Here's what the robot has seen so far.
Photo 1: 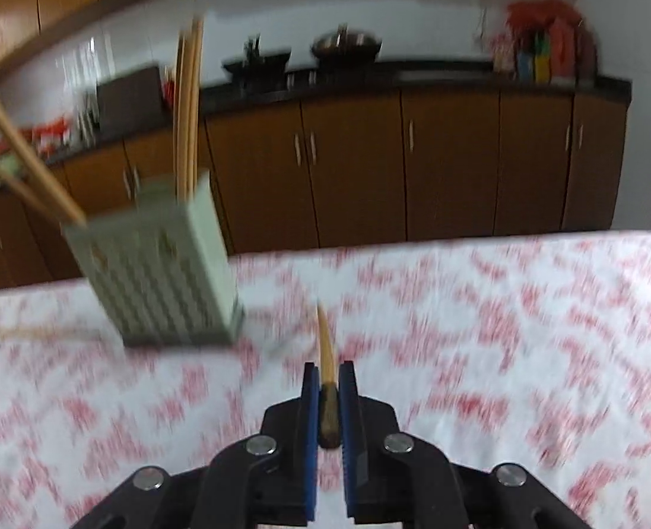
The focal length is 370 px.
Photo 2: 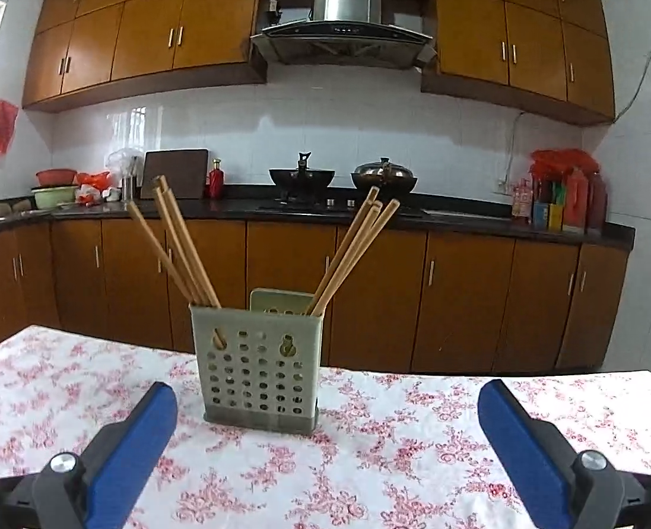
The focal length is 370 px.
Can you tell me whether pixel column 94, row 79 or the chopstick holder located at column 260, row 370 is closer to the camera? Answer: the chopstick holder located at column 260, row 370
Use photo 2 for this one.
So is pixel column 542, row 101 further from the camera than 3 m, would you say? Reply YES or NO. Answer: NO
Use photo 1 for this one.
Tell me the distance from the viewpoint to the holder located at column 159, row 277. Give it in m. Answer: around 0.274 m
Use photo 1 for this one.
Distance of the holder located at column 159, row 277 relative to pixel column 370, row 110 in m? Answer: around 1.184 m
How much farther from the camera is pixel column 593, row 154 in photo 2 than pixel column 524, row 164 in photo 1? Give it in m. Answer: 0.362 m
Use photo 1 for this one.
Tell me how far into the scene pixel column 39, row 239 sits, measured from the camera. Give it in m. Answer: around 1.483 m
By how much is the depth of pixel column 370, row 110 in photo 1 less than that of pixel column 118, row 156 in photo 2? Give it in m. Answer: 0.630 m
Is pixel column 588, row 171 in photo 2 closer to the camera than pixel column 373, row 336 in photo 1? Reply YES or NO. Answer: NO
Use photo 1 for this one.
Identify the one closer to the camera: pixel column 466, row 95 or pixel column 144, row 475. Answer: pixel column 144, row 475
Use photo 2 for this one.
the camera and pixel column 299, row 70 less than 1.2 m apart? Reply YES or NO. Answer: NO
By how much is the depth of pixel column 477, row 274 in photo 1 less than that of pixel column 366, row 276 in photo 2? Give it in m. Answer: 1.130 m
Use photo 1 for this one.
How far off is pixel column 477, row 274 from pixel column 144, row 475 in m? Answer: around 0.367 m
